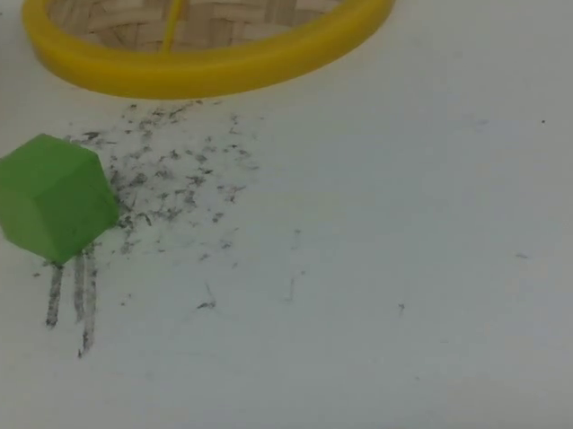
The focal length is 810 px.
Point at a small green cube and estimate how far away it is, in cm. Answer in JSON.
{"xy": [51, 197], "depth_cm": 32.0}
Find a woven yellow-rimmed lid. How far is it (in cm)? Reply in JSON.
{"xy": [159, 22], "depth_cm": 43.0}
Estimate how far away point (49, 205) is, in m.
0.320
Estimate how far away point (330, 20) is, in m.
0.426
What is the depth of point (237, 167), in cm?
37.3
